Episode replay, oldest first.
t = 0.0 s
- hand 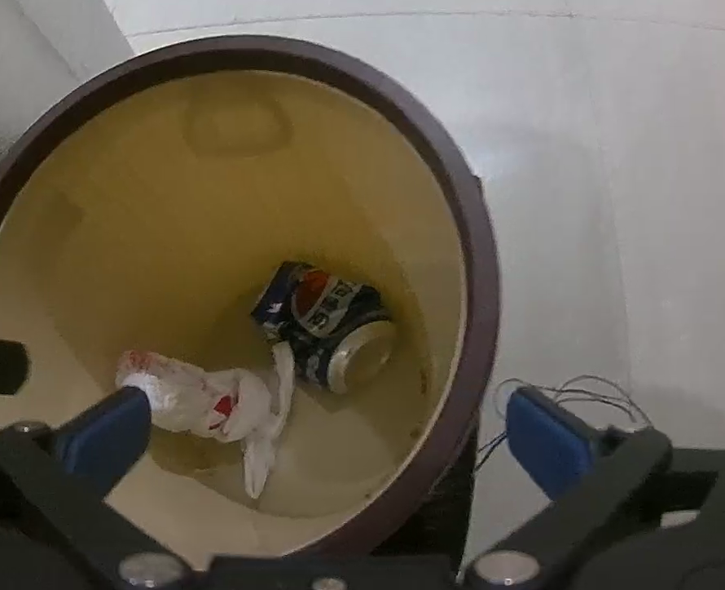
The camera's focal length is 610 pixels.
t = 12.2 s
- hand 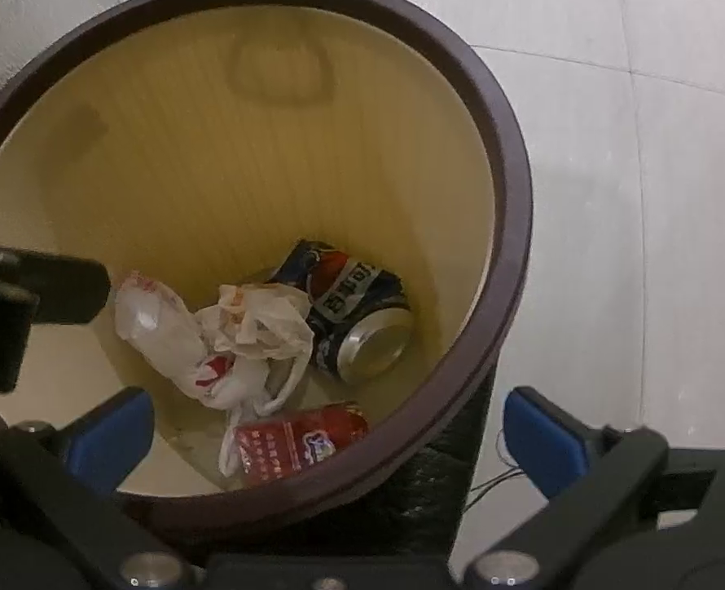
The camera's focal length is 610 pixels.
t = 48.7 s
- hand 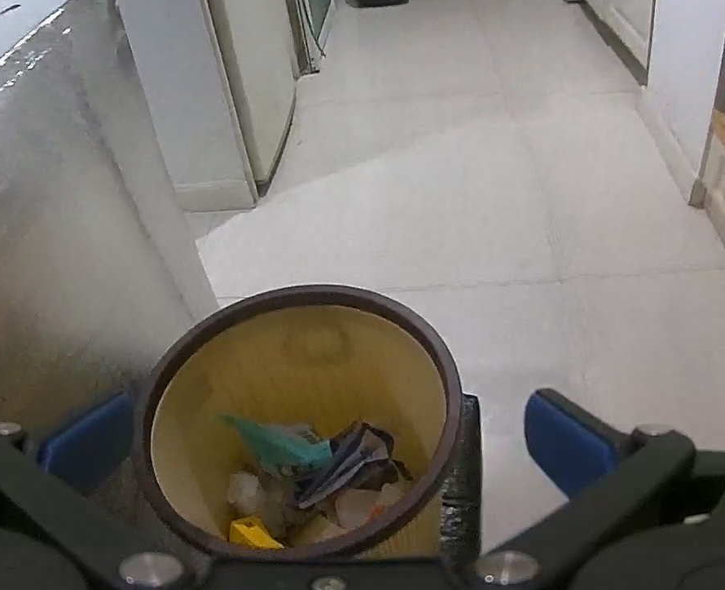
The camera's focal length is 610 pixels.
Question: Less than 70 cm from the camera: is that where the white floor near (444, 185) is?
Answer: No

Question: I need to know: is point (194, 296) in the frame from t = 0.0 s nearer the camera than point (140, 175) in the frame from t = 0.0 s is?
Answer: No

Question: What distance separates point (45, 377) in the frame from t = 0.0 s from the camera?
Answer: 29.5 cm

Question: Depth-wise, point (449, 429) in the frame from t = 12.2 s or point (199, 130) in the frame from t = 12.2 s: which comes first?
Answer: Point (199, 130) in the frame from t = 12.2 s

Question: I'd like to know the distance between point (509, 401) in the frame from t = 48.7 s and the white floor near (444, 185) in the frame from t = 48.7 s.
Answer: 62.2 cm

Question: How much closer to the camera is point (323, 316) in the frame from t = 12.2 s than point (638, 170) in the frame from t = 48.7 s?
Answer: 94.6 cm

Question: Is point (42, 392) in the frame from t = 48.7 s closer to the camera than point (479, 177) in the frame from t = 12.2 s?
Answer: No

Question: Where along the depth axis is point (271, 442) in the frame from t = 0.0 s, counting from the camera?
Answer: 45.2 cm

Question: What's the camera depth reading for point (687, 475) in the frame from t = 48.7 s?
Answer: 8.0 cm

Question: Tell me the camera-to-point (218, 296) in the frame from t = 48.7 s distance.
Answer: 125.3 cm

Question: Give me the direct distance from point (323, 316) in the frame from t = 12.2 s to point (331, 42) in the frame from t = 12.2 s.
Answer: 21.4 cm

